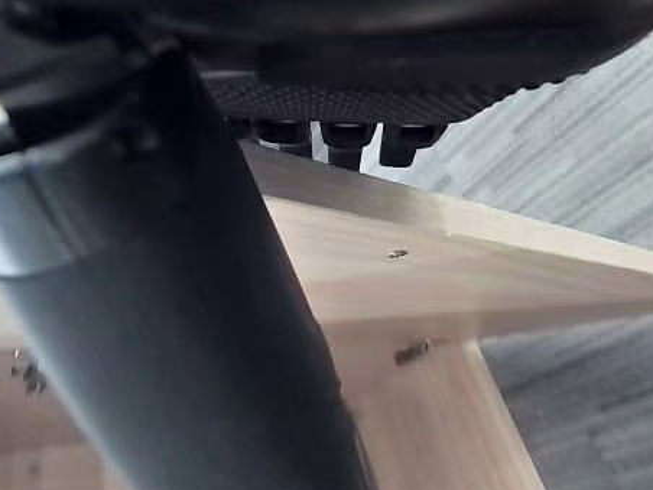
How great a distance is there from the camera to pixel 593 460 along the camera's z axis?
2.309ft

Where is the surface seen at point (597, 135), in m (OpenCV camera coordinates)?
(0.451, -0.184, 0.716)

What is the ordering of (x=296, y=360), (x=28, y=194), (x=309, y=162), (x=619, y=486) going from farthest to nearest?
(x=619, y=486), (x=309, y=162), (x=296, y=360), (x=28, y=194)

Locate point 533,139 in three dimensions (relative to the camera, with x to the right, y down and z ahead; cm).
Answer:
(38.9, -20.0, 80.8)

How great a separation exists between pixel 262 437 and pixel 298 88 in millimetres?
51

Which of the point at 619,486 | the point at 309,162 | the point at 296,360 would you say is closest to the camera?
the point at 296,360

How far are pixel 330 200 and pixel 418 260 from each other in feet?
0.228

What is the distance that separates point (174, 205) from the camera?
5.2 centimetres

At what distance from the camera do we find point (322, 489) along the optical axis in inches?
2.75

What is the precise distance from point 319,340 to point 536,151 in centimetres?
84.8

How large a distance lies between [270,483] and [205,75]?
5.9cm

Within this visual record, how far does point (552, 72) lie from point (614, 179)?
76.8cm

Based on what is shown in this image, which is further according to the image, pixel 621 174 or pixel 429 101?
pixel 621 174

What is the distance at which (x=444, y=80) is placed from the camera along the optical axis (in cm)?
6.4

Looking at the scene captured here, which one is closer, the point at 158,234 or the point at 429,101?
the point at 158,234

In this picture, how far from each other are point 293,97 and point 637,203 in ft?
2.535

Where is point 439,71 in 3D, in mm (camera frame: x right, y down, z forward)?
(16, -25, 62)

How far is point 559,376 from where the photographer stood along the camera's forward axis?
29.38 inches

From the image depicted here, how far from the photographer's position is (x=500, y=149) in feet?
2.832

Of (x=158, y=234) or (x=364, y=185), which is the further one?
(x=364, y=185)

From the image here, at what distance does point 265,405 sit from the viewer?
0.062 meters

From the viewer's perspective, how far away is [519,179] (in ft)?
2.713

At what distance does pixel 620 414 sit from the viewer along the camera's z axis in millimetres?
682
